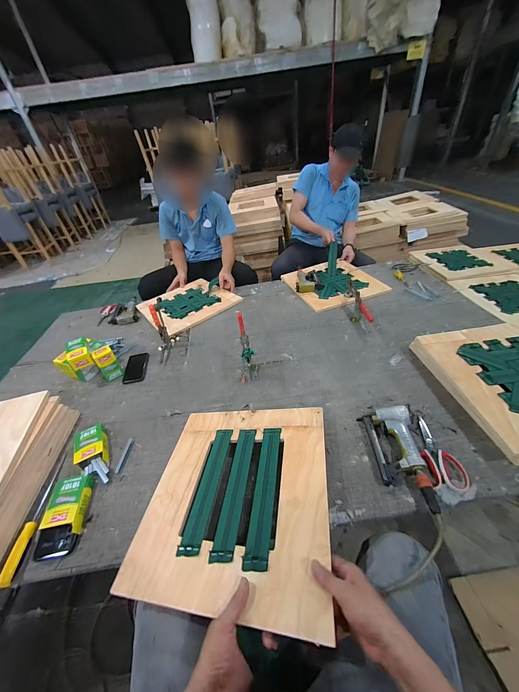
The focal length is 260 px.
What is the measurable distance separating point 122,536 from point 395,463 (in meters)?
0.653

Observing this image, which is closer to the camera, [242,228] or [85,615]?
[85,615]

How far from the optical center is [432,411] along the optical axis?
722mm

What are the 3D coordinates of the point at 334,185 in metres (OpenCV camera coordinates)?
(0.471, -1.008, 1.626)

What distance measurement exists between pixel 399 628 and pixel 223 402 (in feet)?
2.023

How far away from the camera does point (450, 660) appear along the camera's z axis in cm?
40.6

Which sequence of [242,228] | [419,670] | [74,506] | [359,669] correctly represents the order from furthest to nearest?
[242,228]
[74,506]
[359,669]
[419,670]

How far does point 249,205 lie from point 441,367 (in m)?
2.087

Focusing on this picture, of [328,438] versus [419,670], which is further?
[328,438]

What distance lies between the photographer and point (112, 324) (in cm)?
130.5

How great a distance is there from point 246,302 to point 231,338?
0.982ft

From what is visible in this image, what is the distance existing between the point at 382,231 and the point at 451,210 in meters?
0.528

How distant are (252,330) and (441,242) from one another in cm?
201.6

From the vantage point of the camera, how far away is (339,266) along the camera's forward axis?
1.483 m

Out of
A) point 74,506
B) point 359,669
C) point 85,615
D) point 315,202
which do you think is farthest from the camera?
point 315,202

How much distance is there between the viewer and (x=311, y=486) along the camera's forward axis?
55.3cm

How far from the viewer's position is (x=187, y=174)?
1464mm

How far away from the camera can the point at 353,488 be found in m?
0.604

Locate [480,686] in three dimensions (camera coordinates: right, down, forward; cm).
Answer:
(56.9, 87.4, 66.3)

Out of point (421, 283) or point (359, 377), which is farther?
point (421, 283)

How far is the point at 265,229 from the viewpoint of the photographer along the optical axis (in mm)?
2109

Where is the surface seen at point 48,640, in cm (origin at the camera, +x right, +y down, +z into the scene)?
(-67.6, 94.6, 82.8)

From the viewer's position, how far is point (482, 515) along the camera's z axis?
3.083 feet
